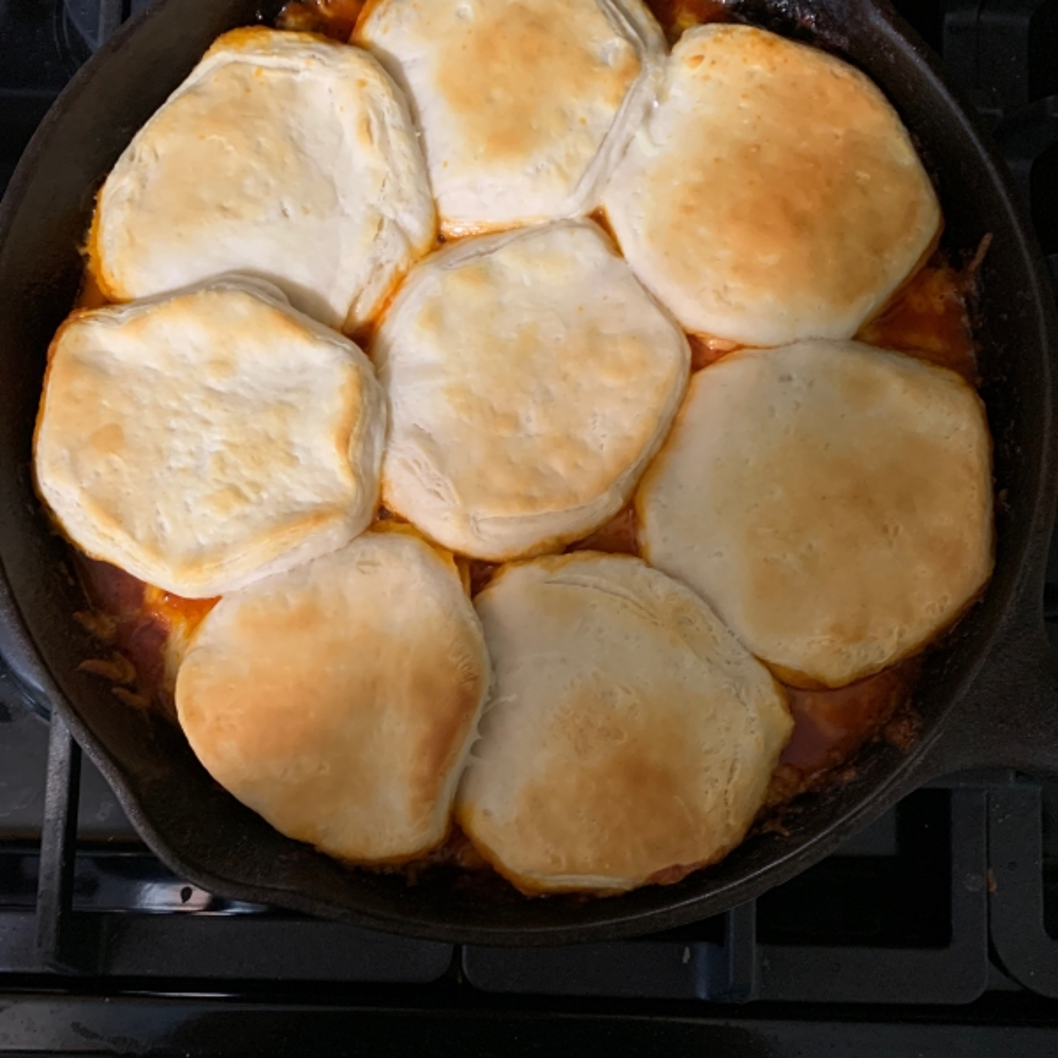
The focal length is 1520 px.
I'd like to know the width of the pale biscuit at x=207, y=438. In reality, the pale biscuit at x=207, y=438 is 3.5 in wide.
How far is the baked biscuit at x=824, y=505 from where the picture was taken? The camera depth at the baked biscuit at x=824, y=505 is 15.9 in.
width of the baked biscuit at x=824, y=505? To fit around the baked biscuit at x=824, y=505, the fingers should spread 3.6 in.
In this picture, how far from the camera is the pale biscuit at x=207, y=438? The pale biscuit at x=207, y=438 lies at roughly 15.6 in from the camera.
